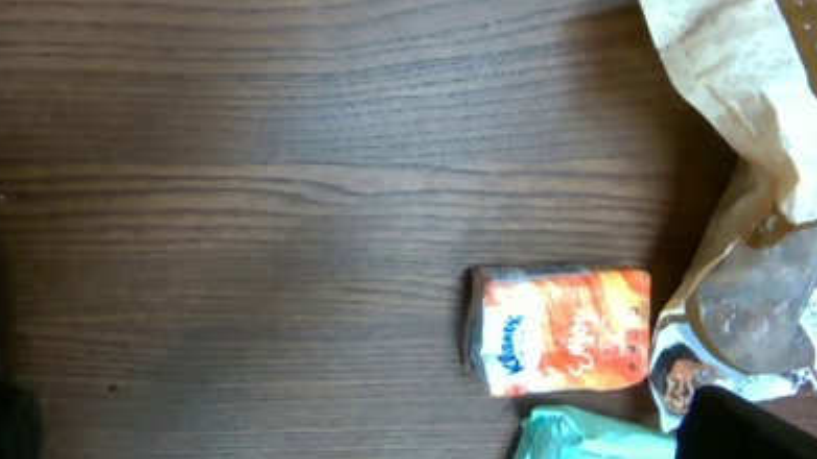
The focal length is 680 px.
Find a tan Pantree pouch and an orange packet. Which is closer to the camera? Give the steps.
Tan Pantree pouch: pixel (807, 28), depth ≈ 24.7 cm
Orange packet: pixel (556, 318), depth ≈ 29.0 cm
Compare the depths: 24.7 < 29.0
Answer: tan Pantree pouch
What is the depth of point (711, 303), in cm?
29.0
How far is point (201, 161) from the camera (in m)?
0.298
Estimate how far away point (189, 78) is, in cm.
29.6
